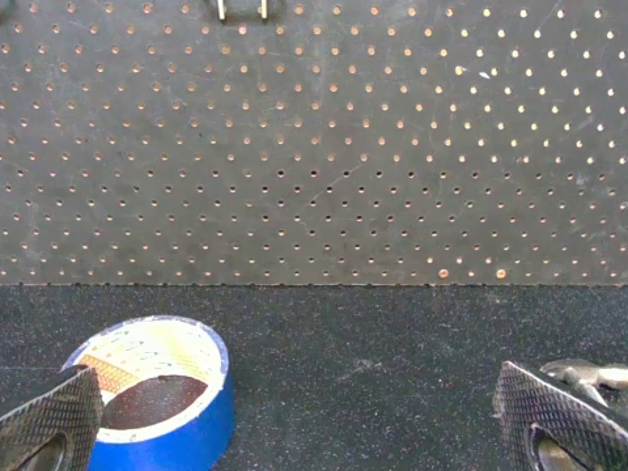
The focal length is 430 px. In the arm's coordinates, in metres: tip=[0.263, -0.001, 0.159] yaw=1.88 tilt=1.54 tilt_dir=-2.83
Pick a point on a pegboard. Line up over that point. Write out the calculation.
Pegboard: pixel (410, 143)
Spot straight below the gripper: below the image
Offset right in the image ≈ 0.081 m
Offset up in the image ≈ 0.250 m
Image right, in the arm's axes = (cos(yaw), sin(yaw)) = (cos(1.88), sin(1.88)) = (-0.304, 0.953)
Image up, in the arm's axes = (-sin(yaw), cos(yaw)) = (-0.953, -0.304)
Move = offset right × image right + offset up × image up = 0.081 × (-0.304, 0.953) + 0.250 × (-0.953, -0.304) = (-0.263, 0.001) m
Goal = tip + move = (0.263, -0.001) + (-0.263, 0.001) = (0.000, 0.000) m
Distance to move = √((-0.263)² + 0.001²) = 0.263 m
Lined up before the move (within 0.02 m)? 0.263 ≥ 0.02, so no
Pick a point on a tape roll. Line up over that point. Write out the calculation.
Tape roll: pixel (148, 348)
Spot straight below the gripper: below the image
Offset right in the image ≈ -0.098 m
Offset up in the image ≈ 0.133 m
Image right, in the arm's axes = (cos(yaw), sin(yaw)) = (cos(1.88), sin(1.88)) = (-0.304, 0.953)
Image up, in the arm's axes = (-sin(yaw), cos(yaw)) = (-0.953, -0.304)
Move = offset right × image right + offset up × image up = -0.098 × (-0.304, 0.953) + 0.133 × (-0.953, -0.304) = (-0.097, -0.134) m
Goal = tip + move = (0.263, -0.001) + (-0.097, -0.134) = (0.166, -0.135) m
Distance to move = √((-0.097)² + (-0.134)²) = 0.165 m
Lined up before the move (within 0.02 m)? 0.165 ≥ 0.02, so no
